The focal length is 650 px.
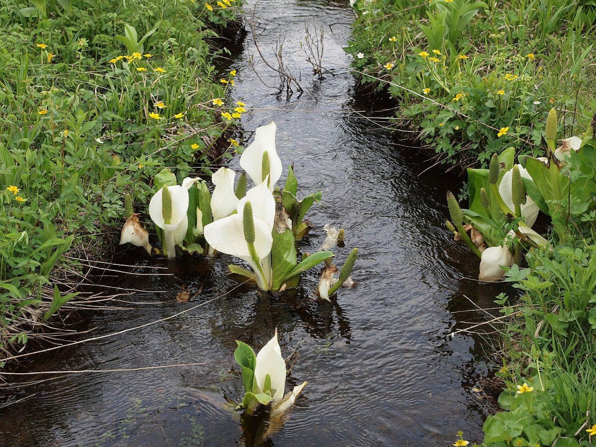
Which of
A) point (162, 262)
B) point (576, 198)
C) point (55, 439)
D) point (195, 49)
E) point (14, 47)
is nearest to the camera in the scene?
point (55, 439)

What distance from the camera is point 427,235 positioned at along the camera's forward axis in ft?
13.7

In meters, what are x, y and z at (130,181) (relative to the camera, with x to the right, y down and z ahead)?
(-1.00, -0.25, 3.86)

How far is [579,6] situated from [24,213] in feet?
15.9

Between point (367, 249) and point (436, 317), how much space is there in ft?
2.36

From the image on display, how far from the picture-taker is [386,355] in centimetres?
316

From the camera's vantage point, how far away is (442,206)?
4.53m

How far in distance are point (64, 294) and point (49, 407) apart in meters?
0.75

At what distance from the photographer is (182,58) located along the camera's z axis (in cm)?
553

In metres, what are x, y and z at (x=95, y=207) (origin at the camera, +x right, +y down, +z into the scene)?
(-1.12, -0.09, 3.57)

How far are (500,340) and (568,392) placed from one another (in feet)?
2.75

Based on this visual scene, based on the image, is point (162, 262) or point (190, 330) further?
point (162, 262)

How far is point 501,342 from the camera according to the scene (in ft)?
10.5

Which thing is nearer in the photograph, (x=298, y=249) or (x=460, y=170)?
(x=298, y=249)

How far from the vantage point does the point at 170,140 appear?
14.5 ft

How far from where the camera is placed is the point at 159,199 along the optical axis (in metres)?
3.63

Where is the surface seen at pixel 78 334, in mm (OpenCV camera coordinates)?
(-1111, 562, 3269)

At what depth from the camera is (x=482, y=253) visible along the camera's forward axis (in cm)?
374

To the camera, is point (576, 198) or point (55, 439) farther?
point (576, 198)

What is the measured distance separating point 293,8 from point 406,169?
13.8 feet

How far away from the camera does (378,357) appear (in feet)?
10.3

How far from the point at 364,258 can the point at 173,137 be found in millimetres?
1538

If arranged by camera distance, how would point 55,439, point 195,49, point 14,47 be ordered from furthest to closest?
point 195,49 → point 14,47 → point 55,439
